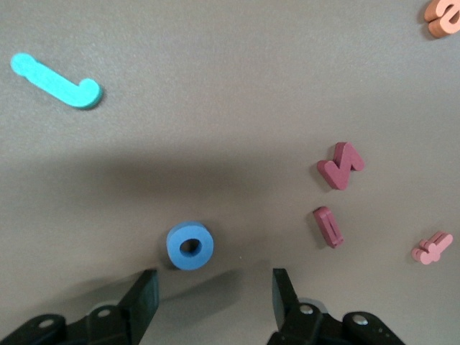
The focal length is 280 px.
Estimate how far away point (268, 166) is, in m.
0.16
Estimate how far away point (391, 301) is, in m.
0.21
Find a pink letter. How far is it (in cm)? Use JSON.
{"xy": [432, 247], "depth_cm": 20.6}
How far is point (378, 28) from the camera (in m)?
0.17
